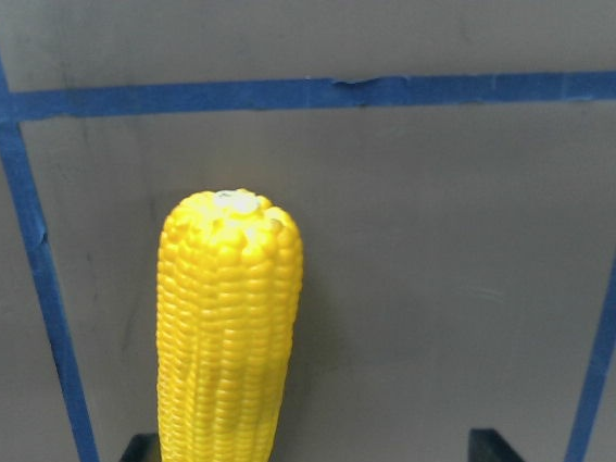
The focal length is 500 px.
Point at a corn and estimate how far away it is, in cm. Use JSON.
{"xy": [230, 247], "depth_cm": 15.6}
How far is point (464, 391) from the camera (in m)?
0.230
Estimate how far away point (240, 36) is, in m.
0.172
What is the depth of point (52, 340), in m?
0.221
